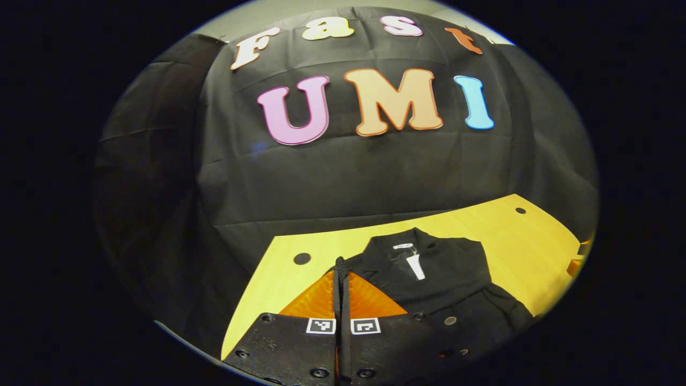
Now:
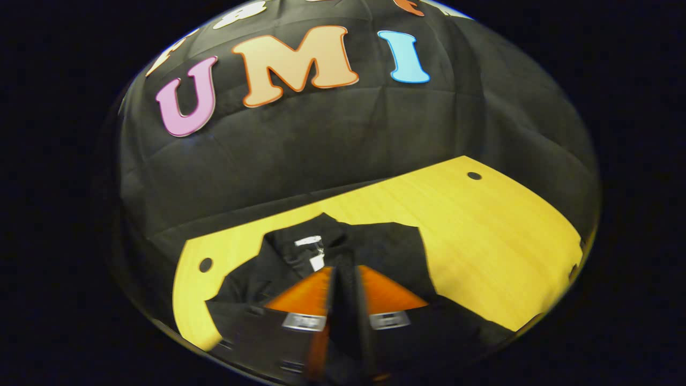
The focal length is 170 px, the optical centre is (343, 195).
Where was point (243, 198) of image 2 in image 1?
[335, 209]
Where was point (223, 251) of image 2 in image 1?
[322, 249]
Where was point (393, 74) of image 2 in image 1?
[467, 120]
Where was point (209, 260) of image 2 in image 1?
[306, 255]
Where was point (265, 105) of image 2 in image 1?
[373, 136]
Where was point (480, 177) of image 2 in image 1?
[525, 212]
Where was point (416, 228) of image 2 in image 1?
[479, 242]
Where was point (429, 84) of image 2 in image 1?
[493, 130]
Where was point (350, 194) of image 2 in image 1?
[431, 217]
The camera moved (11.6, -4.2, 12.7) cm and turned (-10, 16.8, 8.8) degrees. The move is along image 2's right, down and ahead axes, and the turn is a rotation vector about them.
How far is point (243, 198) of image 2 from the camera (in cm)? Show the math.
Same point in image 1: (335, 209)
Lens distortion: too large to triangulate
Estimated depth ≈ 49.4 cm
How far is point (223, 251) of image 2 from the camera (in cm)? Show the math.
Same point in image 1: (322, 249)
Lens distortion: too large to triangulate
Estimated depth ≈ 31.1 cm
